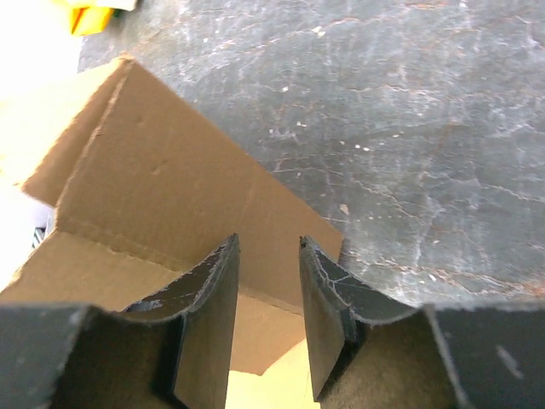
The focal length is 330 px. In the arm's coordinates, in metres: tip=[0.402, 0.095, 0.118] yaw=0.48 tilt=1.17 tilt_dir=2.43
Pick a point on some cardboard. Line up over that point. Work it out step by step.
Cardboard: pixel (146, 185)
Where the gripper would land: (370, 246)
Gap right in the picture ≈ -0.015 m
Gap up in the picture ≈ 0.021 m
Picture right, in the arm's axes = (cos(yaw), sin(yaw)) = (cos(0.48), sin(0.48)) = (0.887, 0.462)
Picture up, in the arm's axes = (-sin(yaw), cos(yaw)) = (-0.462, 0.887)
Move = gap right × picture right + gap up × picture up = -0.015 × (0.887, 0.462) + 0.021 × (-0.462, 0.887) = (-0.023, 0.012) m
New position = tip + move = (0.402, 0.095) + (-0.023, 0.012) = (0.379, 0.107) m
Length of the move = √((-0.023)² + 0.012²) = 0.026 m
Lined up already (within 0.02 m)? 0.026 ≥ 0.02, so no
